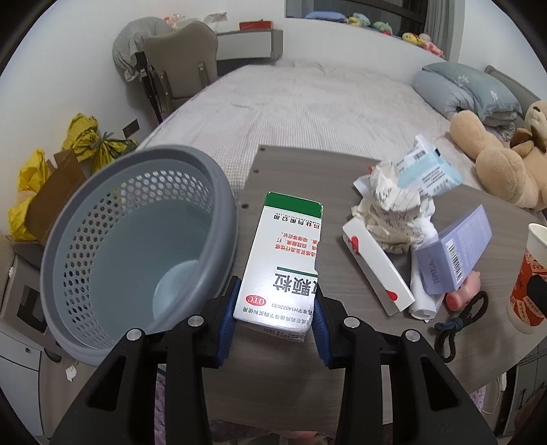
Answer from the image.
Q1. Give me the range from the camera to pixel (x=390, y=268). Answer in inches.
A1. 5.7 in.

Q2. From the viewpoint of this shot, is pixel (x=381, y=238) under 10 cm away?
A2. Nope.

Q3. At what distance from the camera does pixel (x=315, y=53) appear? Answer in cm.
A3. 116.5 cm.

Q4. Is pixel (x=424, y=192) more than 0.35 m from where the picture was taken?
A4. Nope.

